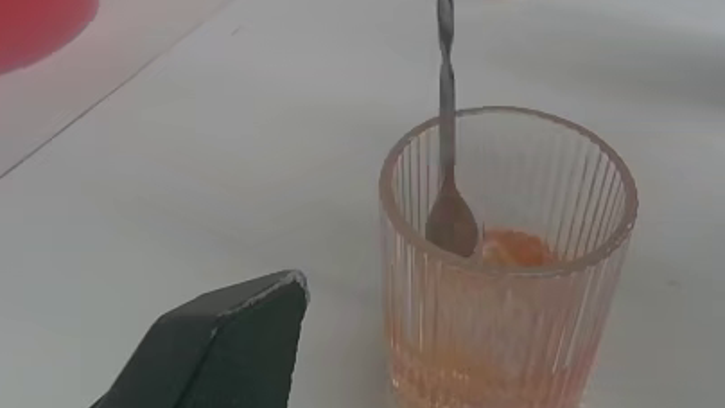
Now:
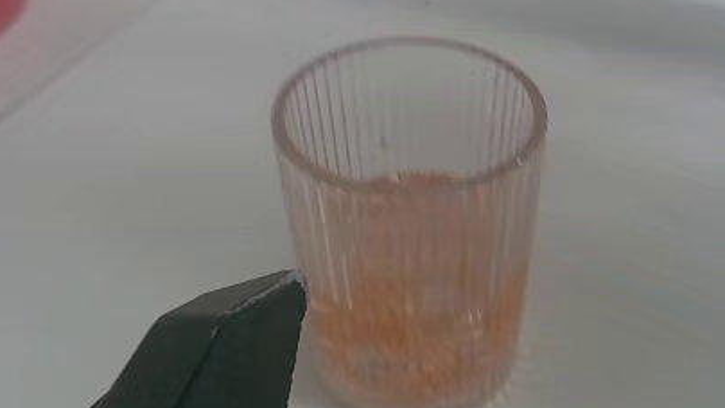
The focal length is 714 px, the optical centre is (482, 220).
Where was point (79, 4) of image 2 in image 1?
[144, 10]
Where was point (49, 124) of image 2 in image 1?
[115, 130]
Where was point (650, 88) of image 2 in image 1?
[689, 127]
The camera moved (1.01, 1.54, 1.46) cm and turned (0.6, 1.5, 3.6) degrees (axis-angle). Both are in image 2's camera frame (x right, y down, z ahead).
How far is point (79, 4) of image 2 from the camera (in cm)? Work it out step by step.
In image 1: (144, 10)
Lens distortion: small
With the camera's turn undone = (144, 10) rotated by (-0.6, -1.5, -3.6) degrees = (109, 38)
Disparity in y = 38 - 4 = 34 px
Pixels from centre = 38 - 220 = -182 px
Depth = (focal length × move down - pixels from centre × move ahead) / disparity = (714 × 1.54 - (-182) × 1.46) / 34 = (1099.56 - (-265.72)) / 34 = 1365.28 / 34 = 40.2 cm
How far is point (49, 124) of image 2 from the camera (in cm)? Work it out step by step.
In image 1: (115, 130)
Lens distortion: small
With the camera's turn undone = (115, 130) rotated by (-0.6, -1.5, -3.6) degrees = (87, 160)
Disparity in x = 87 - 49 = 38 px
Pixels from centre = 87 - 482 = -395 px
Depth = (focal length × move right - pixels from centre × move ahead) / disparity = (714 × 1.01 - (-395) × 1.46) / 38 = (721.14 - (-576.7)) / 38 = 1297.84 / 38 = 34.2 cm
